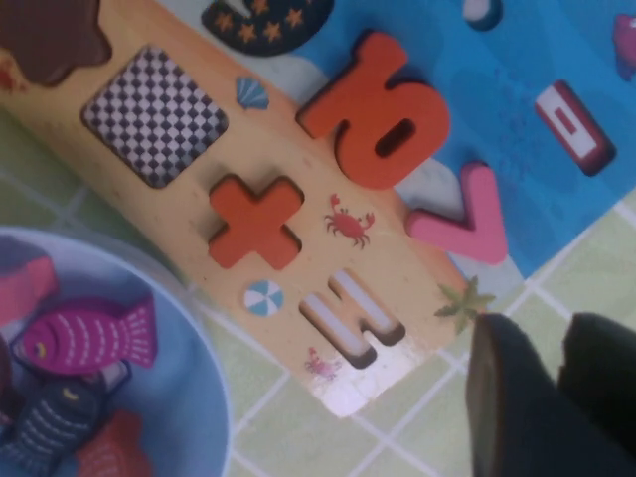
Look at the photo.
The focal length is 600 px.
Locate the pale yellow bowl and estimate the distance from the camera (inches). Not visible
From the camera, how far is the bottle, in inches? Not in view
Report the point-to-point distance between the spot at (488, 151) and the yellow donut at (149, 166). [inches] Yellow donut not found
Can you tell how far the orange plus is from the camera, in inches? 7.6
